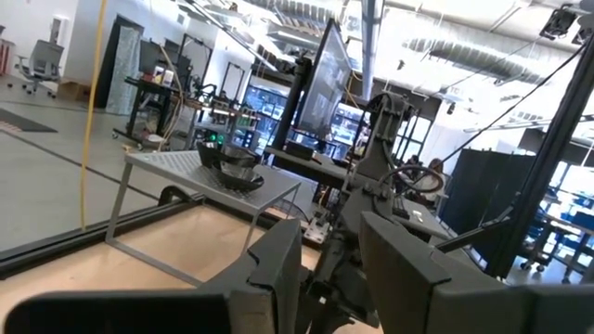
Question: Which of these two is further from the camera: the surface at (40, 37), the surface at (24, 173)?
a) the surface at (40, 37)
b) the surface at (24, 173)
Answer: a) the surface at (40, 37)

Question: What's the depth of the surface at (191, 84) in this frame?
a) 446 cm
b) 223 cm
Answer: a) 446 cm

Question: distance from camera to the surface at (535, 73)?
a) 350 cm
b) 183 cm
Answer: a) 350 cm

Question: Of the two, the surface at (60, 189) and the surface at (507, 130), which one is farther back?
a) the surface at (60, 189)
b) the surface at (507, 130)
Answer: b) the surface at (507, 130)

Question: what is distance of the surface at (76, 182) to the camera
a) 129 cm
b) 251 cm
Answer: b) 251 cm

